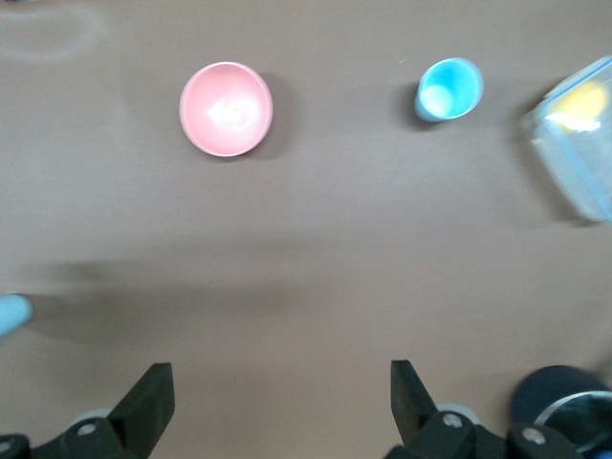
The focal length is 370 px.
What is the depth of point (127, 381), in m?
0.660
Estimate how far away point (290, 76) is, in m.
0.573
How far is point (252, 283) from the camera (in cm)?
61.8
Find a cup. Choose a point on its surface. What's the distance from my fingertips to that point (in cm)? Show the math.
Where the fingertips would meet: pixel (284, 365), depth ≈ 16.4 cm
Cup: pixel (451, 85), depth ≈ 54.0 cm
Forward = object depth - fingertip depth = 54.0 - 16.4 = 37.6 cm
Right of the fingertips ≈ 22.1 cm
Down from the fingertips ≈ -27.3 cm
Straight-line distance = √(forward² + right² + down²) = √(37.6² + 22.1² + (-27.3)²) = 51.5 cm
